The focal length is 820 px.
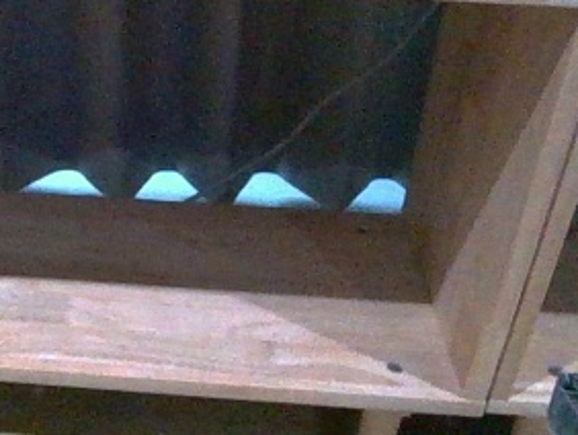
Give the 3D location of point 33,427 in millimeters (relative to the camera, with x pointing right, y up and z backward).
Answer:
(-259, -214, -802)

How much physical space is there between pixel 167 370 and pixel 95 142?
0.347 m

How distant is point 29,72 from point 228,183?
0.855 ft

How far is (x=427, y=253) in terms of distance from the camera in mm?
840

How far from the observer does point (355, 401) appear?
27.58 inches

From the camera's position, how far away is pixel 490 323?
66.8 cm

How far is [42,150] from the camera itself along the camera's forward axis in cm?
93.1

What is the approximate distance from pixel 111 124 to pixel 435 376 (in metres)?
0.448

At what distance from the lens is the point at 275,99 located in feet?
3.028

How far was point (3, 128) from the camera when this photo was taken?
2.984 feet

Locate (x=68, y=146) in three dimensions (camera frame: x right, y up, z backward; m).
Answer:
(-0.257, 0.083, -0.931)

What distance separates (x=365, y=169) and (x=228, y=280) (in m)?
0.241

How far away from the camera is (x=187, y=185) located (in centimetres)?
96.2

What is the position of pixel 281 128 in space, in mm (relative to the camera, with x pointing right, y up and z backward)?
(-11, 101, -940)

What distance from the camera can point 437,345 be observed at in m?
0.761

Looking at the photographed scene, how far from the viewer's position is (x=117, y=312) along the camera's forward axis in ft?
2.459
